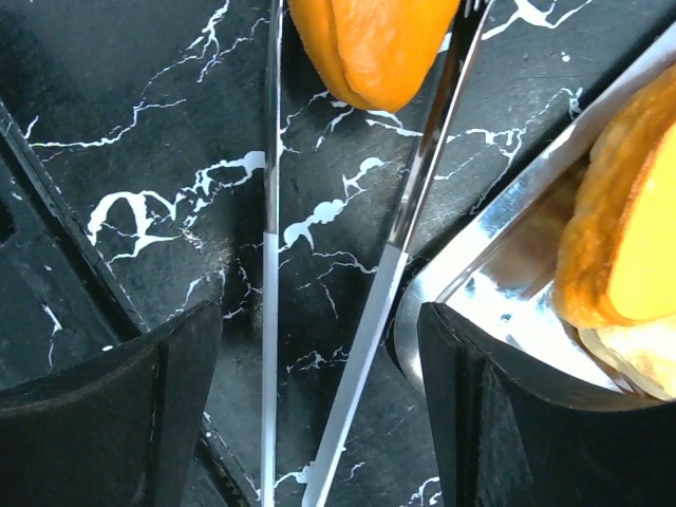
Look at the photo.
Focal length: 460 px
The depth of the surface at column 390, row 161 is 189 mm.
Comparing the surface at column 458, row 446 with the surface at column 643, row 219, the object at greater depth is the surface at column 643, row 219.
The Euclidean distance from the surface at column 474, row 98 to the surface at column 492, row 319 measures 94 mm.
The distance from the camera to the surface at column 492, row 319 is 198 mm.
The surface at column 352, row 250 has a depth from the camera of 193 mm.
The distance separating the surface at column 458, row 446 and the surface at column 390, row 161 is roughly 120 mm.
